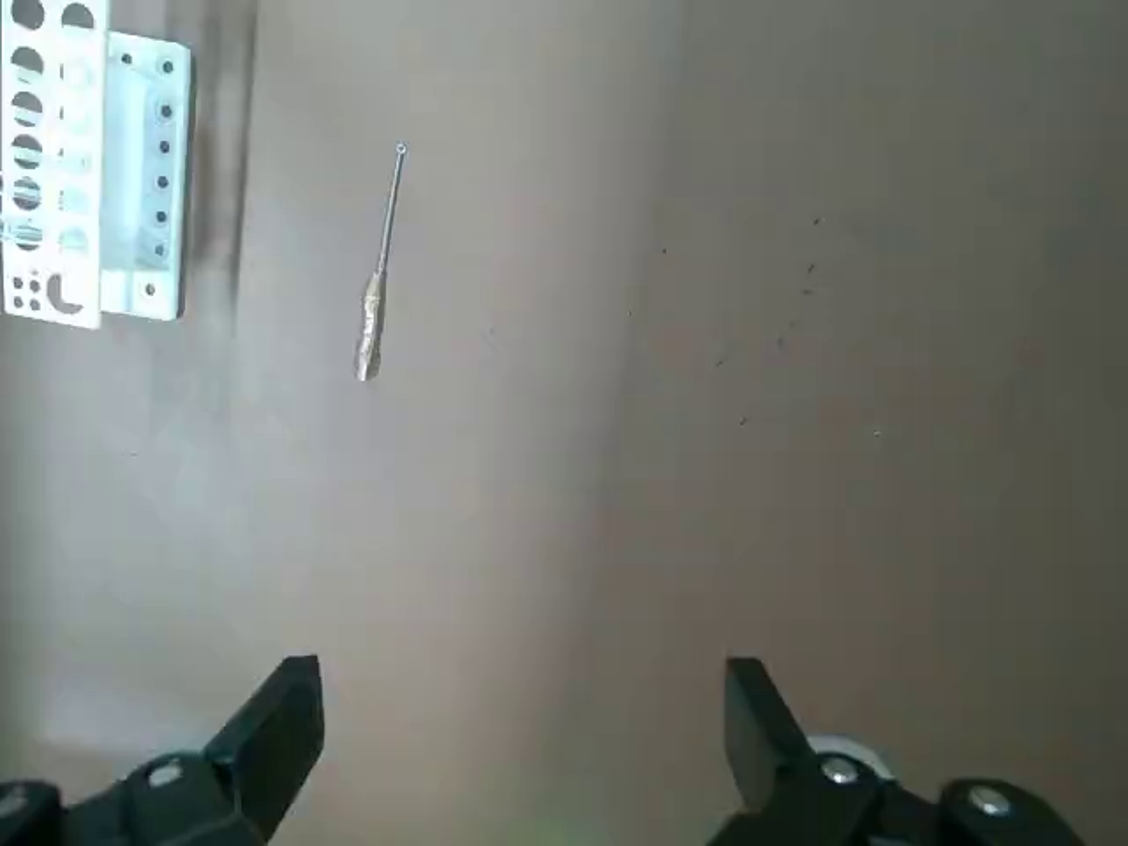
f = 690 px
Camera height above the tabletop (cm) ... 57
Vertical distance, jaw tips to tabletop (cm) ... 43
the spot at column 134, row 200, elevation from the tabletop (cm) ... 2
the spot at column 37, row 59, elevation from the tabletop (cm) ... 8
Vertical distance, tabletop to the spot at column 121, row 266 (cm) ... 2
